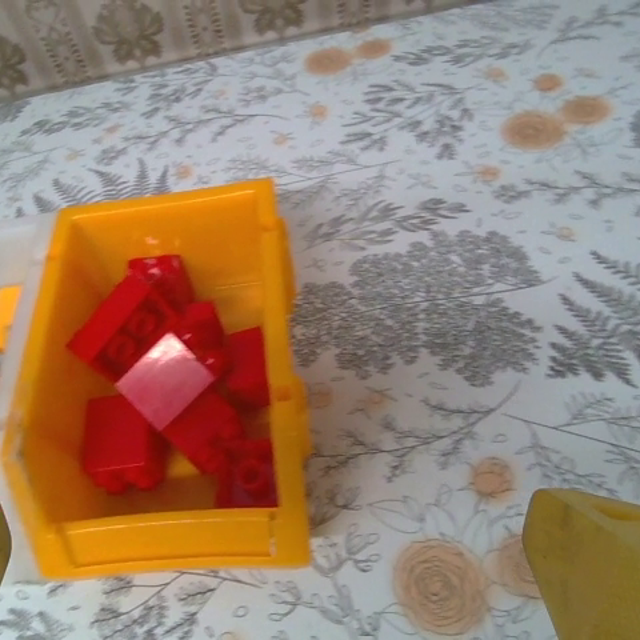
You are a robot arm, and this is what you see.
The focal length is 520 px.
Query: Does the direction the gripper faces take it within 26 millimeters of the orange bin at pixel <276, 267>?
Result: Yes.
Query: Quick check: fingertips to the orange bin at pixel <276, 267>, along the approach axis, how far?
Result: Approx. 16 centimeters.
